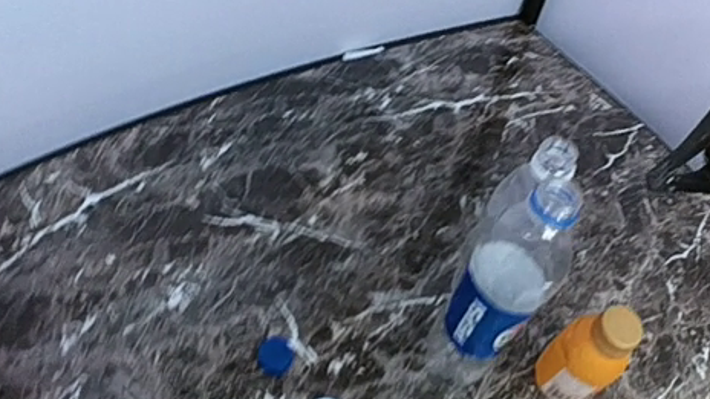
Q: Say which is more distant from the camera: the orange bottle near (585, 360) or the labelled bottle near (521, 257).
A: the orange bottle
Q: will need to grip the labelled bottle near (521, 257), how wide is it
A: 6.5 centimeters
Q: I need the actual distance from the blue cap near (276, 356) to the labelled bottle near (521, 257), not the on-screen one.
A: 23.1 centimeters
